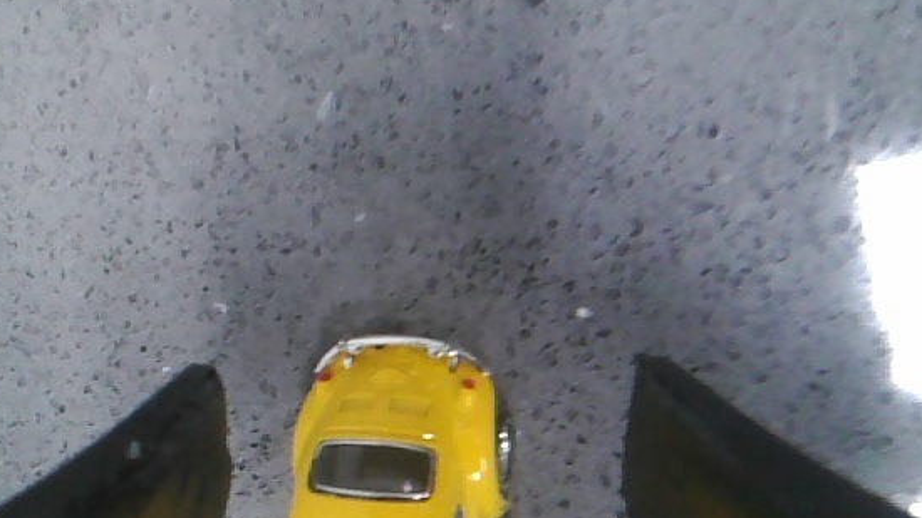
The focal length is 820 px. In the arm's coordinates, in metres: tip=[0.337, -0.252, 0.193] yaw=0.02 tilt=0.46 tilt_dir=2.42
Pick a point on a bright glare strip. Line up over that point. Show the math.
Bright glare strip: pixel (907, 191)
Spot straight below the gripper: (508, 370)
Offset right in the image ≈ 0.072 m
Offset up in the image ≈ 0.042 m
Image right, in the arm's axes = (cos(yaw), sin(yaw)) = (cos(0.02), sin(0.02)) = (1.000, 0.020)
Image up, in the arm's axes = (-sin(yaw), cos(yaw)) = (-0.020, 1.000)
Move = offset right × image right + offset up × image up = 0.072 × (1.000, 0.020) + 0.042 × (-0.020, 1.000) = (0.071, 0.043) m
New position = tip + move = (0.337, -0.252) + (0.071, 0.043) = (0.408, -0.209) m
Length of the move = √(0.071² + 0.043²) = 0.083 m
Lined up before moving (within 0.02 m)? 0.083 ≥ 0.02, so no
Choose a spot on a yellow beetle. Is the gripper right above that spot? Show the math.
Yellow beetle: pixel (401, 431)
Spot straight below the gripper: (508, 370)
Offset right in the image ≈ -0.016 m
Offset up in the image ≈ -0.009 m
Image right, in the arm's axes = (cos(yaw), sin(yaw)) = (cos(0.02), sin(0.02)) = (1.000, 0.020)
Image up, in the arm's axes = (-sin(yaw), cos(yaw)) = (-0.020, 1.000)
Move = offset right × image right + offset up × image up = -0.016 × (1.000, 0.020) + (-0.009) × (-0.020, 1.000) = (-0.016, -0.009) m
New position = tip + move = (0.337, -0.252) + (-0.016, -0.009) = (0.321, -0.261) m
Length of the move = √((-0.016)² + (-0.009)²) = 0.018 m
Lined up (within 0.02 m)? 0.018 < 0.02, so yes
